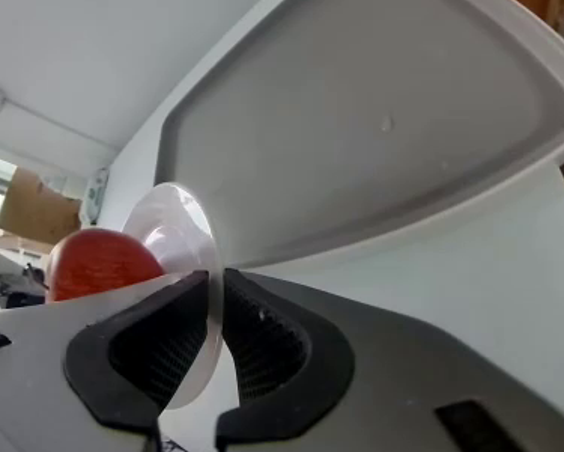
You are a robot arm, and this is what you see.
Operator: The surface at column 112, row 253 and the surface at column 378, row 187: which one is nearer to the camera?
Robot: surface at column 112, row 253
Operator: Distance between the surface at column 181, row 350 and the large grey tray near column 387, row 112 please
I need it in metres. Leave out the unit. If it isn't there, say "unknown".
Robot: 0.187
